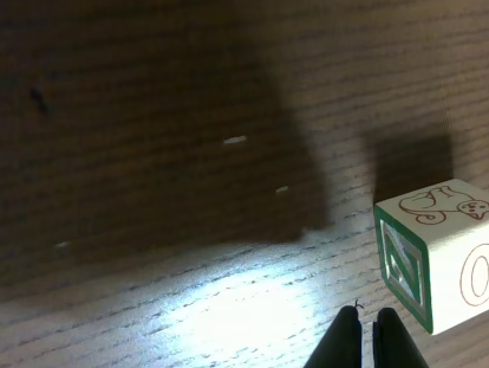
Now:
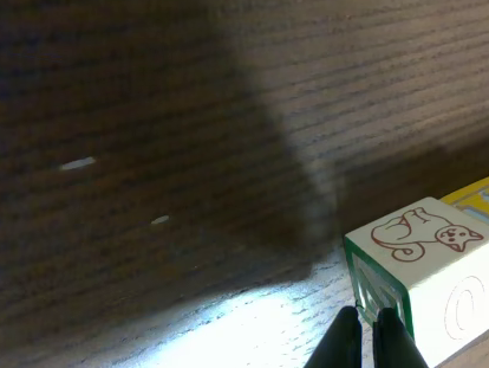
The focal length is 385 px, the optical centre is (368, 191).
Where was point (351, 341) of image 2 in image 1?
on the gripper
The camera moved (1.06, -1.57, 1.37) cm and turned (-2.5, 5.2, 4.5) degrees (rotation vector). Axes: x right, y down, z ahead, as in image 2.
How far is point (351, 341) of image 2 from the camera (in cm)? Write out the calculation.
Same point in image 1: it moves with the camera, so can't triangulate
Depth by eye ≈ 7.6 cm
